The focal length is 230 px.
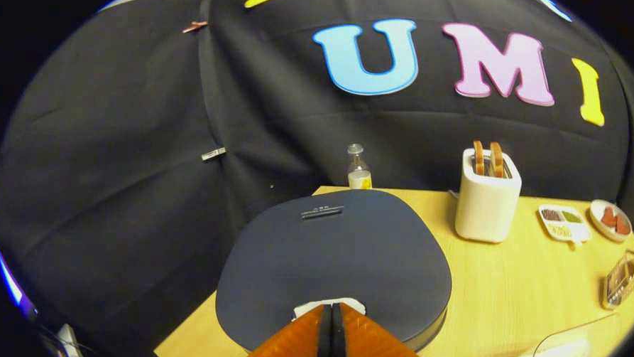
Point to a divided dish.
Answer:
(563, 222)

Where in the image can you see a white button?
(329, 303)

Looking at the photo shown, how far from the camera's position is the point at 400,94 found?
62.1cm

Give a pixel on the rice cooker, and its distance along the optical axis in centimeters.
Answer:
(332, 254), 21.1 centimeters

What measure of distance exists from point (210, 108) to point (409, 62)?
2.480 feet

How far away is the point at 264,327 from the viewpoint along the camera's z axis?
14.1cm

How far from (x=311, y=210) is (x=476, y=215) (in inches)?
13.13

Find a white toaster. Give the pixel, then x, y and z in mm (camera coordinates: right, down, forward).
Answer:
(487, 200), at (319, 36, 345)

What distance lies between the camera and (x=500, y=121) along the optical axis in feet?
1.671

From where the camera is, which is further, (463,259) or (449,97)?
(449,97)

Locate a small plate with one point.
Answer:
(610, 218)

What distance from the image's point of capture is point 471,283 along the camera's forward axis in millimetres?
290

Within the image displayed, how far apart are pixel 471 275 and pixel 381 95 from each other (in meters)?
0.599

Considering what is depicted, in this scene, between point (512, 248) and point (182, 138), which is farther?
point (182, 138)

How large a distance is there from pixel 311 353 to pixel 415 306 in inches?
3.91

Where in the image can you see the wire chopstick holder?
[620, 282]

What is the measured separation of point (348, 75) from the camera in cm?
66.0

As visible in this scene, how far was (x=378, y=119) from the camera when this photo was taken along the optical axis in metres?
0.683

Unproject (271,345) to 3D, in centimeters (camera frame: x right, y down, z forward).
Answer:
(-2.5, 9.0, 8.2)

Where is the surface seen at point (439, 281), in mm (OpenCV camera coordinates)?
(100, 93, 151)

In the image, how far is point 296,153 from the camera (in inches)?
33.26

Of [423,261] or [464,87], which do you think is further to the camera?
[464,87]

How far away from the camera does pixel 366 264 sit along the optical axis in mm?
189
